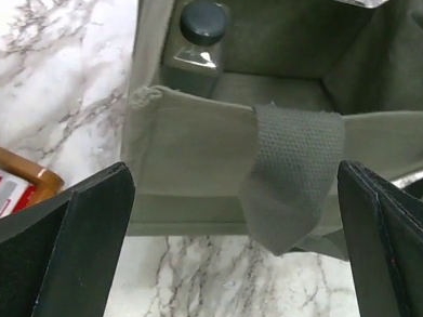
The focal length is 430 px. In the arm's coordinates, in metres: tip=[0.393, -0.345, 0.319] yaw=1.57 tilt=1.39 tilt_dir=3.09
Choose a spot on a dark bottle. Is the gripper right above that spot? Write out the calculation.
Dark bottle: at (199, 48)
Spot straight below the gripper: (155, 286)
Gap right in the picture ≈ 0.002 m
Gap up in the picture ≈ 0.150 m
Picture right, in the arm's axes = (cos(yaw), sin(yaw)) = (cos(1.57), sin(1.57)) = (0.001, 1.000)
Picture up, in the arm's axes = (-sin(yaw), cos(yaw)) = (-1.000, 0.001)
Move = gap right × picture right + gap up × picture up = 0.002 × (0.001, 1.000) + 0.150 × (-1.000, 0.001) = (-0.150, 0.002) m
New position = tip + move = (0.393, -0.345) + (-0.150, 0.002) = (0.243, -0.343) m
Distance to move = √((-0.150)² + 0.002²) = 0.150 m
Lined up (within 0.02 m)? 0.150 ≥ 0.02, so no
